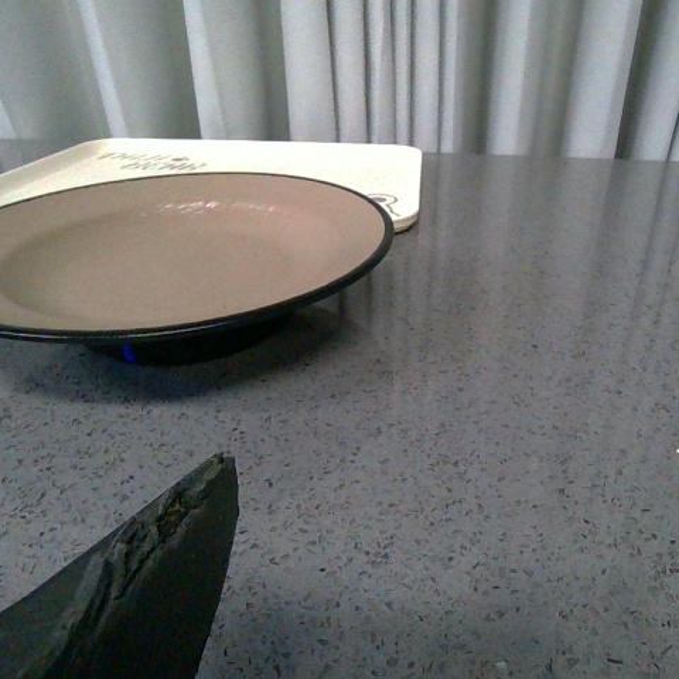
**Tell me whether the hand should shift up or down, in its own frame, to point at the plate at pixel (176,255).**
It's down in the gripper's frame.

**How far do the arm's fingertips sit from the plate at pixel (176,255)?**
It's 11.4 inches.

